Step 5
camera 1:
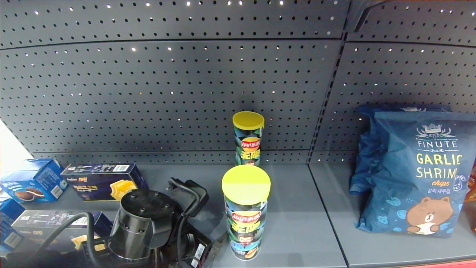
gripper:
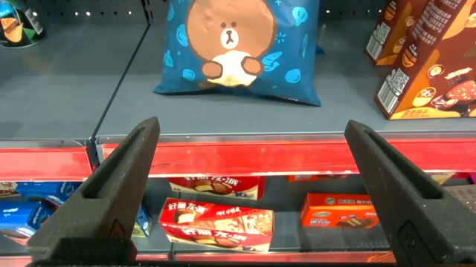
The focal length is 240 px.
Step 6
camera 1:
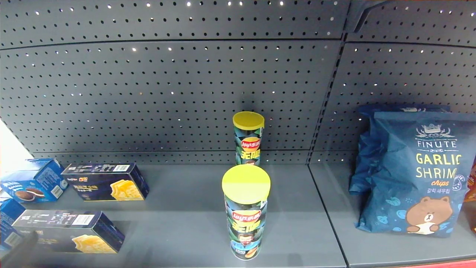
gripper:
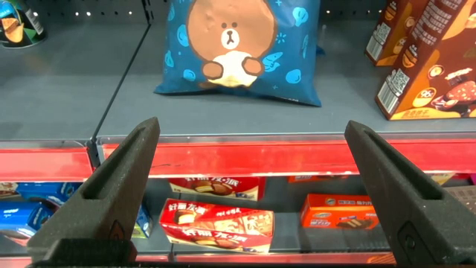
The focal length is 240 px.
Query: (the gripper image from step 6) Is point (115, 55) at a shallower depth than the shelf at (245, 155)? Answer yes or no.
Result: no
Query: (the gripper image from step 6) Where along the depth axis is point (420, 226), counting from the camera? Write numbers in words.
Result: three inches
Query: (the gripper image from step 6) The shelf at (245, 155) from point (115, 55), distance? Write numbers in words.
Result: ten inches
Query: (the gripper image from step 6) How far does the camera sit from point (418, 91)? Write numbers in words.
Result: ten inches
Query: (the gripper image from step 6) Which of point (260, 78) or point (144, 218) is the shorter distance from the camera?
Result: point (260, 78)
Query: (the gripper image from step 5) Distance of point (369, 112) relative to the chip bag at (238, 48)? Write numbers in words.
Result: seven inches
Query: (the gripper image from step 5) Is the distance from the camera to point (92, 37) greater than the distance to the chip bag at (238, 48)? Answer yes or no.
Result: yes
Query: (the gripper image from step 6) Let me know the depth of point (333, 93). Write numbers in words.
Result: twelve inches
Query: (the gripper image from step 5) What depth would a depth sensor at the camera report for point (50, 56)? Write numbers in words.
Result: fifteen inches
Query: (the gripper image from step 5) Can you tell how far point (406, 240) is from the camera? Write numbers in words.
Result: three inches
